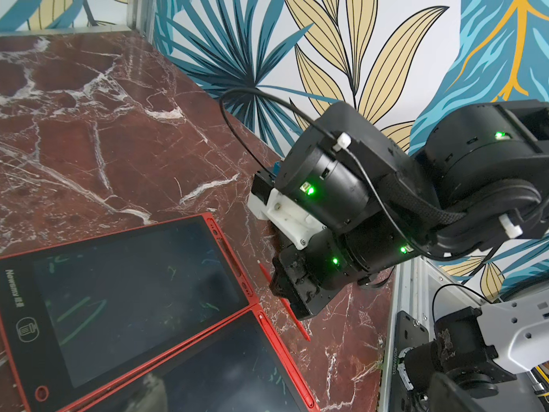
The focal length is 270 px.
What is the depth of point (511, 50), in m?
0.406
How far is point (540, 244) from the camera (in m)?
0.557
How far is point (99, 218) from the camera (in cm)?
30.8
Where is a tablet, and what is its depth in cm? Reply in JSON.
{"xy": [101, 303], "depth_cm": 26.3}
